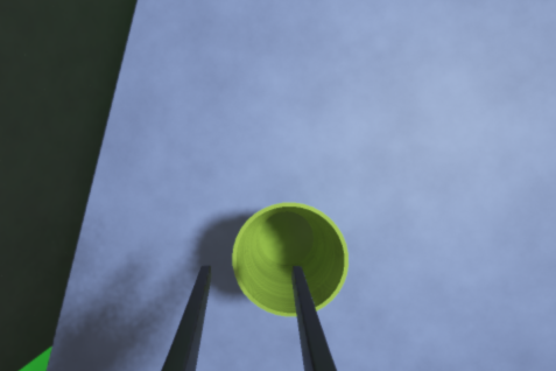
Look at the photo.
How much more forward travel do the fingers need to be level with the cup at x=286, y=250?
Around 124 millimetres forward.

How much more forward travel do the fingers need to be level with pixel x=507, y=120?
Around 163 millimetres forward.

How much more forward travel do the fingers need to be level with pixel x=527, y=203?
Around 131 millimetres forward.

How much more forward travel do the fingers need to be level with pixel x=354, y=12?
Around 213 millimetres forward.

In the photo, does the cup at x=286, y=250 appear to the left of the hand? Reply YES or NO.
NO

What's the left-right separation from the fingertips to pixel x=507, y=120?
Around 246 millimetres to the right.

